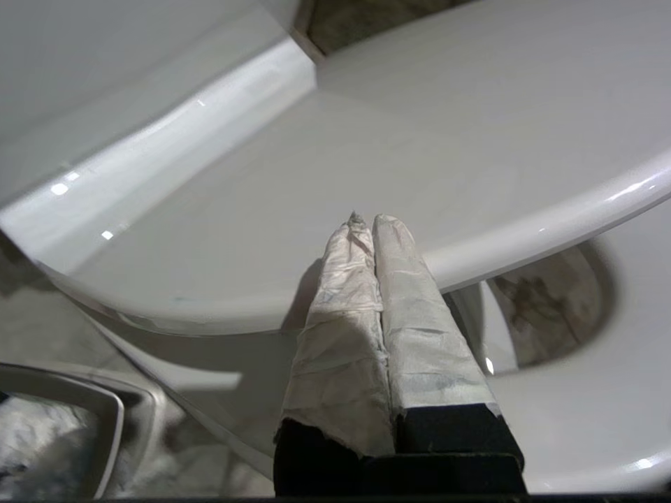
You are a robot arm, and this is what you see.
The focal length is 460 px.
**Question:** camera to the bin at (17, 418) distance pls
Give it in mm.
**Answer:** 618

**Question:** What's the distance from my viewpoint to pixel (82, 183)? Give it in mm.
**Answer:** 476

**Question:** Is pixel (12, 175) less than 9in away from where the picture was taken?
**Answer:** No.

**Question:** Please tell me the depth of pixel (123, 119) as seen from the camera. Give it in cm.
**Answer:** 47.5

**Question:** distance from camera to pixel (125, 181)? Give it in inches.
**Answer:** 19.2

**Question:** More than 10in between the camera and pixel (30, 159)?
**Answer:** Yes.

